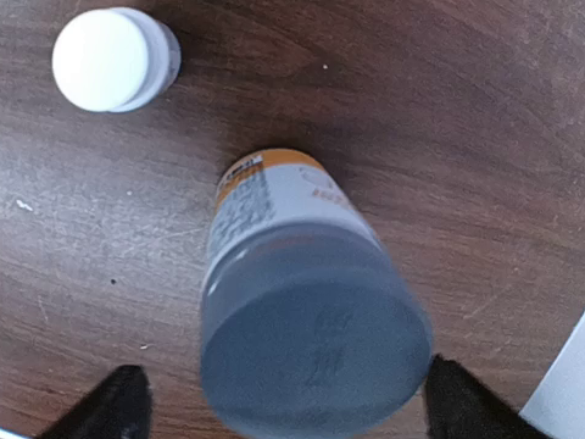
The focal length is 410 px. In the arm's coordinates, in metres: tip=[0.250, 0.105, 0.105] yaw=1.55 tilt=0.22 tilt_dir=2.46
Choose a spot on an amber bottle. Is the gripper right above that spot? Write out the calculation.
Amber bottle: pixel (312, 331)
Spot straight below the gripper: (288, 389)
Gap right in the picture ≈ 0.003 m
Gap up in the picture ≈ 0.029 m
Picture right, in the arm's axes = (cos(yaw), sin(yaw)) = (cos(1.55), sin(1.55)) = (0.021, 1.000)
Picture up, in the arm's axes = (-sin(yaw), cos(yaw)) = (-1.000, 0.021)
Move = gap right × picture right + gap up × picture up = 0.003 × (0.021, 1.000) + 0.029 × (-1.000, 0.021) = (-0.029, 0.004) m
Goal = tip + move = (0.250, 0.105) + (-0.029, 0.004) = (0.221, 0.109) m
Distance to move = √((-0.029)² + 0.004²) = 0.029 m
Lined up (within 0.02 m)? 0.029 ≥ 0.02, so no
